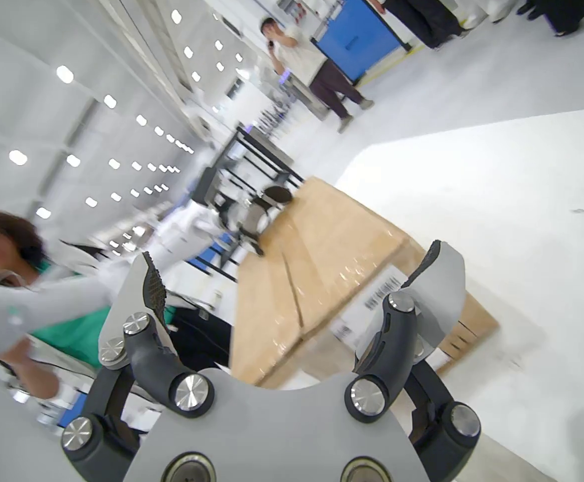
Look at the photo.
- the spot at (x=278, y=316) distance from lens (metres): 0.26
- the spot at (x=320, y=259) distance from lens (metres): 0.25
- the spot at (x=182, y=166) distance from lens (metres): 5.56
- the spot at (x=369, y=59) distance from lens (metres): 3.34
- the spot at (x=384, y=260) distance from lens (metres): 0.18
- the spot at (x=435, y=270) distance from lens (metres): 0.08
